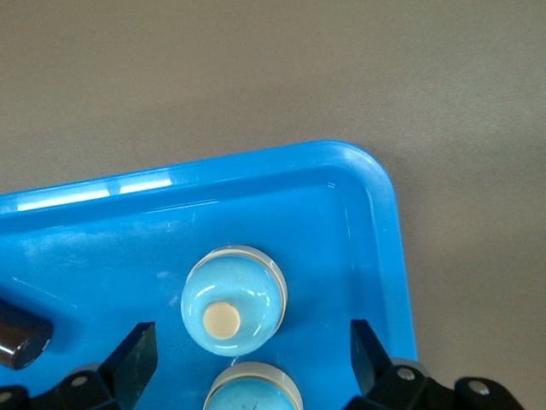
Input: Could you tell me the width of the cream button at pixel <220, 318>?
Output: 19 millimeters
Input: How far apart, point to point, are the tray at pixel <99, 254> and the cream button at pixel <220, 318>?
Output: 106 millimeters
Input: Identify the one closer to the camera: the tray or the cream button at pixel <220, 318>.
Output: The cream button
